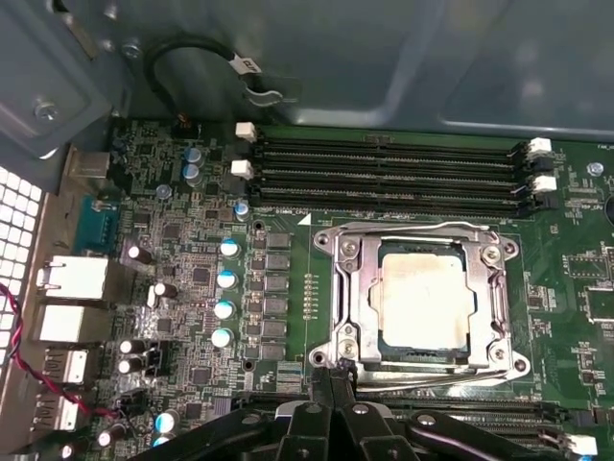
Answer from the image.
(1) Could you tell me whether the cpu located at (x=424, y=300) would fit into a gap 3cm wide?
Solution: no
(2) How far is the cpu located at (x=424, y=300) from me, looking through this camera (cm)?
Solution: 17.7cm
